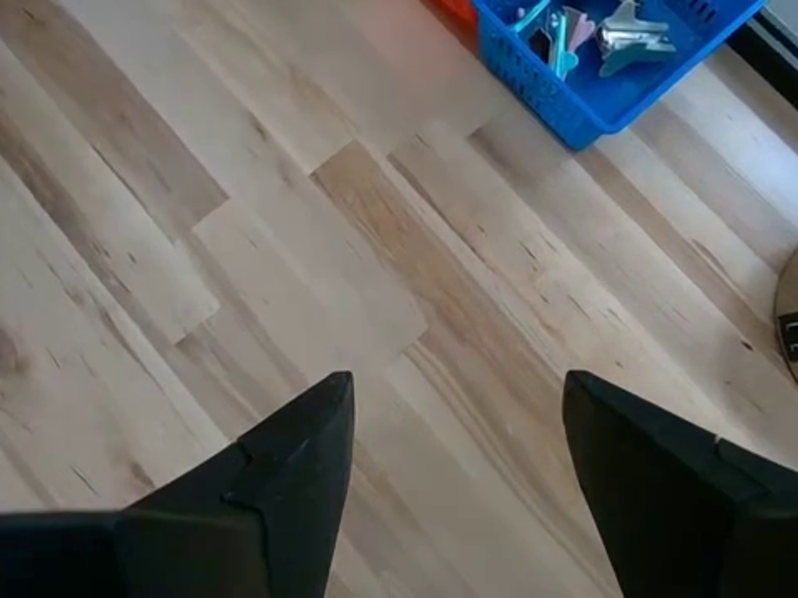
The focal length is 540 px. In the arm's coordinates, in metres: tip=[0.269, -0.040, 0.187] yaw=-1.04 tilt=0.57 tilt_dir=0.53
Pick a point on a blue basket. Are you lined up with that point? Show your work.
Blue basket: at (569, 105)
Spot straight below the gripper: (435, 406)
Offset right in the picture ≈ 0.073 m
Offset up in the picture ≈ 0.160 m
Picture right, in the arm's axes = (cos(yaw), sin(yaw)) = (cos(-1.04), sin(-1.04)) = (0.506, -0.862)
Picture up, in the arm's axes = (-sin(yaw), cos(yaw)) = (0.862, 0.506)
Move = offset right · picture right + offset up · picture up = 0.073 · (0.506, -0.862) + 0.160 · (0.862, 0.506) = (0.175, 0.018) m
New position = tip + move = (0.269, -0.040) + (0.175, 0.018) = (0.444, -0.022) m
Distance to move = √(0.175² + 0.018²) = 0.176 m
Lined up (within 0.02 m)? 0.176 ≥ 0.02, so no
